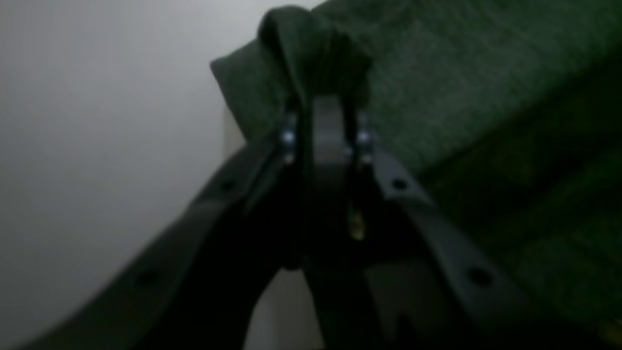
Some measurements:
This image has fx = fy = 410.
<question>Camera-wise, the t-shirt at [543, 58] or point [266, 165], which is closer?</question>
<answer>Point [266, 165]</answer>
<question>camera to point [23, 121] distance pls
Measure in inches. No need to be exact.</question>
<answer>Around 8 in</answer>
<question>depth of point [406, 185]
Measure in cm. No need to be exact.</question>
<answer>Around 9 cm</answer>
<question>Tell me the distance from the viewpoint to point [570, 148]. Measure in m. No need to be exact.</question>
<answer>Around 0.14 m</answer>
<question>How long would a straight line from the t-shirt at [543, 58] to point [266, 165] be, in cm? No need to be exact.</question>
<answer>Around 10 cm</answer>
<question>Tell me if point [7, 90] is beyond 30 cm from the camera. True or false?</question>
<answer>False</answer>
